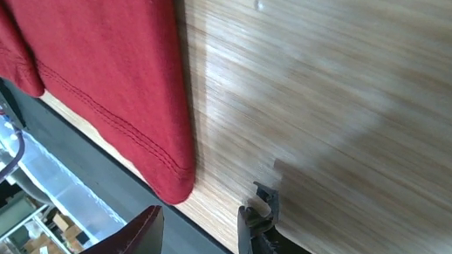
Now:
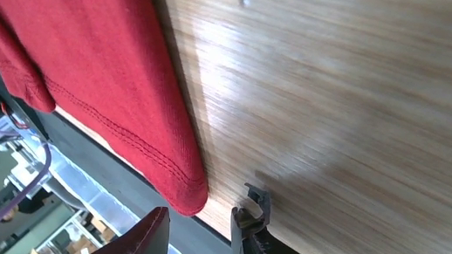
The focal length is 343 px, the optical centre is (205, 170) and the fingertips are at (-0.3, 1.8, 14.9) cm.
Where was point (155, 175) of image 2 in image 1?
[145, 163]
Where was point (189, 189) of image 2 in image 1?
[178, 178]
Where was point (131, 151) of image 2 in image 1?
[122, 139]
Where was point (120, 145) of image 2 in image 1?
[111, 133]
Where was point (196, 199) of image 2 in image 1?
[184, 187]
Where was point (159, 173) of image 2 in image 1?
[148, 161]
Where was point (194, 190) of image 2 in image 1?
[183, 179]
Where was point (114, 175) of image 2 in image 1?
[93, 166]
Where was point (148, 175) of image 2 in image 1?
[137, 164]
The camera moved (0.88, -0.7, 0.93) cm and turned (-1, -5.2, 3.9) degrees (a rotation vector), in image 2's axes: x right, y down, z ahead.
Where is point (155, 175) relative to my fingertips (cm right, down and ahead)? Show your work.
In image 1: (145, 163)
Lens distortion: small
With the camera's turn undone = (145, 163) rotated by (1, 5.2, -3.9) degrees = (176, 160)
Parallax in x = 176 - 155 = 21 px
Pixels from centre = 176 - 205 = -29 px
Depth = (focal length * move right - pixels from centre * move ahead) / parallax = (343 * 0.88 - (-29) * 0.93) / 21 = (301.84 - (-26.97)) / 21 = 328.81 / 21 = 15.7 cm
Right of the camera = (x - centre x) * depth / focal length = (155 - 205) * 15.7 / 343 = -2.3 cm
Down from the camera = (y - centre y) * depth / focal length = (175 - 170) * 15.7 / 343 = 0.2 cm
From the fingertips = (right, down, depth) - fingertips = (-2.3, 0.2, 15.7) - (-0.3, 1.8, 14.9) = (-2.0, -1.6, 0.8) cm
Is that point where the fingertips would close? no
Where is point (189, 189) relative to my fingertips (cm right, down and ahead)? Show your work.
In image 1: (178, 178)
Lens distortion: small
With the camera's turn undone = (178, 178) rotated by (1, 5.2, -3.9) degrees = (210, 173)
Parallax in x = 210 - 189 = 21 px
Pixels from centre = 210 - 205 = 5 px
Depth = (focal length * move right - pixels from centre * move ahead) / parallax = (343 * 0.88 - 5 * 0.93) / 21 = (301.84 - 4.65) / 21 = 297.19 / 21 = 14.2 cm
Right of the camera = (x - centre x) * depth / focal length = (189 - 205) * 14.2 / 343 = -0.7 cm
Down from the camera = (y - centre y) * depth / focal length = (189 - 170) * 14.2 / 343 = 0.8 cm
From the fingertips = (right, down, depth) - fingertips = (-0.7, 0.8, 14.2) - (-0.3, 1.8, 14.9) = (-0.4, -1.0, -0.7) cm
Is that point where the fingertips would close? maybe
